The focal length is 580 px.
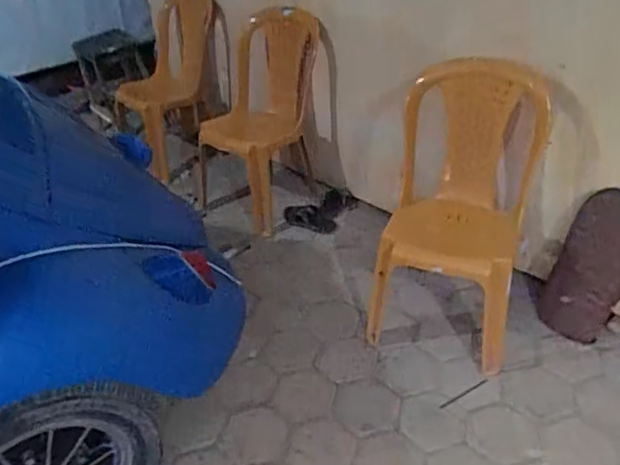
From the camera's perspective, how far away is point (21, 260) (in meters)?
1.208

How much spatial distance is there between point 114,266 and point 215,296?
307 mm

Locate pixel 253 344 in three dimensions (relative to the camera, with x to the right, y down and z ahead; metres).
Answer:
(-0.192, 0.381, 1.959)

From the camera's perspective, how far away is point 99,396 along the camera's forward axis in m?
1.217

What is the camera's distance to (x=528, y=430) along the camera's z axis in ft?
5.301

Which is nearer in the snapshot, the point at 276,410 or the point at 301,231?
the point at 276,410

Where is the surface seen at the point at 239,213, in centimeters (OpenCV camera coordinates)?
(-34.2, -9.4, 279.4)

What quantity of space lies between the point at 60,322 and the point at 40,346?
0.066m

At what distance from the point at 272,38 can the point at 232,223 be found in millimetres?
907

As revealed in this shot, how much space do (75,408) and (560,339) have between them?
148.0 cm

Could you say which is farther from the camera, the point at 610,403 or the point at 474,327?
the point at 474,327

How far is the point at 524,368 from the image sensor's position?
1788mm

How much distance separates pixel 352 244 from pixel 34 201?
55.12 inches

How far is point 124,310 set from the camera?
4.278 ft

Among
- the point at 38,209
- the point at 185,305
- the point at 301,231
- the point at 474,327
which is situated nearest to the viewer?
the point at 38,209

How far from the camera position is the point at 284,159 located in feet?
9.304

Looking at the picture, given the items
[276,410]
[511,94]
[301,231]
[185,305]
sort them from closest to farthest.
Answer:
[185,305] < [511,94] < [276,410] < [301,231]

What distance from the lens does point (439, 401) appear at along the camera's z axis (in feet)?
5.730

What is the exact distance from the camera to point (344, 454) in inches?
63.65

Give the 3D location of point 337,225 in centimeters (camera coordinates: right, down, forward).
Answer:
(12.4, -3.1, 255.3)

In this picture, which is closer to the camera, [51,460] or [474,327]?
[51,460]

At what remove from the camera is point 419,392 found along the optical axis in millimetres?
1787

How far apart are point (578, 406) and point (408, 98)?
1098 mm
